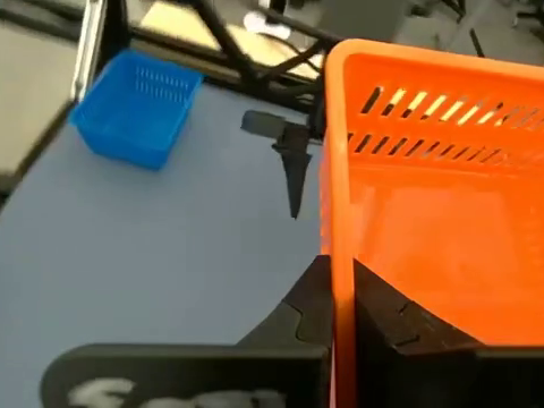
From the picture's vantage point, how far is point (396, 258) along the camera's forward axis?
0.166 m

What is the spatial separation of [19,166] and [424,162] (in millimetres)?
452

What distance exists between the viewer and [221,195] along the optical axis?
48.1 centimetres

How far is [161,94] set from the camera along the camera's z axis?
1.781ft

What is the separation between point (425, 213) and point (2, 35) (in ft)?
2.127

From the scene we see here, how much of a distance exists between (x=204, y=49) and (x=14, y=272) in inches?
16.39

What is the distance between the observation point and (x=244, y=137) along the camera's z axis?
1.793 ft

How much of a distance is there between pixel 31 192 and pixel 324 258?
17.06 inches

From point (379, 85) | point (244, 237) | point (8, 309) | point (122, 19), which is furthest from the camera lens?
point (122, 19)

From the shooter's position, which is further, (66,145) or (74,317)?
(66,145)

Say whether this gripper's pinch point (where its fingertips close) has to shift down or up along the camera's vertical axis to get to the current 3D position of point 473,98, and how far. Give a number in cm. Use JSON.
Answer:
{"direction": "up", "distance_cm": 5.9}

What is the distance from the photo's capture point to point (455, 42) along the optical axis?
8.492 ft

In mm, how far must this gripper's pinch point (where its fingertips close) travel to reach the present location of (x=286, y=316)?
44

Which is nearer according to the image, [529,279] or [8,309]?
[529,279]

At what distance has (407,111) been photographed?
0.462ft

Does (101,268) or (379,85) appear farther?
(101,268)

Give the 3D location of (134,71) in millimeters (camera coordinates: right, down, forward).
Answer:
(-191, -184, 525)

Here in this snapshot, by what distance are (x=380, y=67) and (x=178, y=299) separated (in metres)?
0.341

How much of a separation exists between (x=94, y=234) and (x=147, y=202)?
0.223 ft

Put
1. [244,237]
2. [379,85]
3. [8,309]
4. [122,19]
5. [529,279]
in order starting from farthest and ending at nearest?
[122,19] → [244,237] → [8,309] → [529,279] → [379,85]

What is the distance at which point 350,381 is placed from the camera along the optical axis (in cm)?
7.9

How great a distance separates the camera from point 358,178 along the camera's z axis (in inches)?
6.90

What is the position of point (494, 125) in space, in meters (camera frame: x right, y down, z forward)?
(0.094, -0.033, 0.148)

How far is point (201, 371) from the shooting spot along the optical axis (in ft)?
0.117

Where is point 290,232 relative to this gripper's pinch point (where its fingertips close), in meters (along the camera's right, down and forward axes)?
(0.007, 0.018, 0.364)

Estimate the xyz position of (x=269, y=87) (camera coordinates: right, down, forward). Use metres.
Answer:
(-0.003, -0.182, 0.578)

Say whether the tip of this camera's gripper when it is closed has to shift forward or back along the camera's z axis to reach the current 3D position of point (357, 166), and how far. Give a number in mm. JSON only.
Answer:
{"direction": "forward", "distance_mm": 68}
